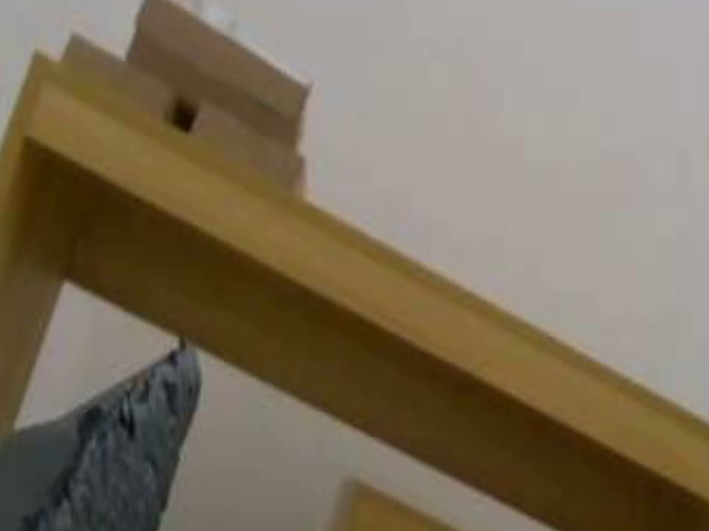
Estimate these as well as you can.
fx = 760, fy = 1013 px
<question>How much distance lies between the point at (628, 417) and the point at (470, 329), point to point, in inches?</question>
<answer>About 12in</answer>
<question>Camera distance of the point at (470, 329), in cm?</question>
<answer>About 131cm</answer>
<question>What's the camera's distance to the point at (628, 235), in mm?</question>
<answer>About 2008mm</answer>
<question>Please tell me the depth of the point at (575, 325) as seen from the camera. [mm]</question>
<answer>About 1960mm</answer>
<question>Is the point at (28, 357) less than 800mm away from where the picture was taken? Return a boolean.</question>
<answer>False</answer>
